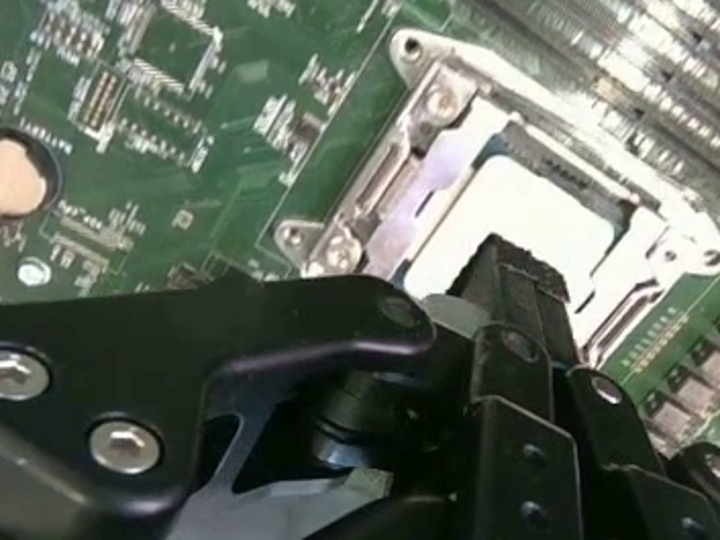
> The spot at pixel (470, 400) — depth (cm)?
10.7 centimetres
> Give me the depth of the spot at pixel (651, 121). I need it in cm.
19.1 centimetres
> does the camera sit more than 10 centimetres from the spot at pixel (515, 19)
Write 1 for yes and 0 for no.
1
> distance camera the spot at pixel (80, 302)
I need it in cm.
9.0 centimetres
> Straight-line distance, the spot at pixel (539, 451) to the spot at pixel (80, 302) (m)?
0.054 metres
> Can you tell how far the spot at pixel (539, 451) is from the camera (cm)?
9.4 centimetres
